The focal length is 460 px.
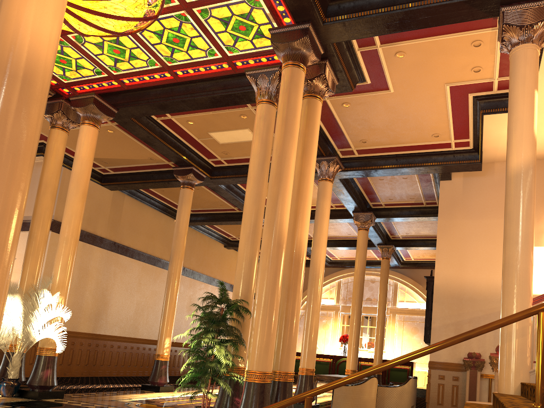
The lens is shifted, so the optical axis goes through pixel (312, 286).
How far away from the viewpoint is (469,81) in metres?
8.15

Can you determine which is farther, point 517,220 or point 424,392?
point 424,392

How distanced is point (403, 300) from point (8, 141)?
21058 mm

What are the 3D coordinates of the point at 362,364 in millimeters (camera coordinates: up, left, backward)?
(-3374, -2357, -19875)

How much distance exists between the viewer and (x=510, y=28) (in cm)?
602

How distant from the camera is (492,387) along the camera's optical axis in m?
10.5

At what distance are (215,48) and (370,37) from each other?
2.57 meters

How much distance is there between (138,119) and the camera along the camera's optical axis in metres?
10.2

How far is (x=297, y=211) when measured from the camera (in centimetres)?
724

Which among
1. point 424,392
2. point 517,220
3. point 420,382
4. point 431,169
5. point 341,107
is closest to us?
point 517,220

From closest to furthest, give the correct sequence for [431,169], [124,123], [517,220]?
[517,220] < [124,123] < [431,169]

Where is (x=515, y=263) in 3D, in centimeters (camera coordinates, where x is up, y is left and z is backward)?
(27, -249, -556)

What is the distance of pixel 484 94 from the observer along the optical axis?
849 cm

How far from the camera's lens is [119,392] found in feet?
34.8

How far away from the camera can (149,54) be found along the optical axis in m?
8.17

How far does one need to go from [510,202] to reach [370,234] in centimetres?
1147

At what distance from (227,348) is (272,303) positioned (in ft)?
3.81

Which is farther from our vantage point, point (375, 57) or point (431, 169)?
point (431, 169)

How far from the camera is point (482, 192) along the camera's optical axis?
1139 cm

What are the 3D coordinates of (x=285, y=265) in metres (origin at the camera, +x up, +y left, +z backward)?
(0.32, 0.37, -7.16)

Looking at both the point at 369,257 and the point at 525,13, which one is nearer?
the point at 525,13

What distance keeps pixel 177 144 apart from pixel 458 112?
6.68m

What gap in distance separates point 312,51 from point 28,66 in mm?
4941
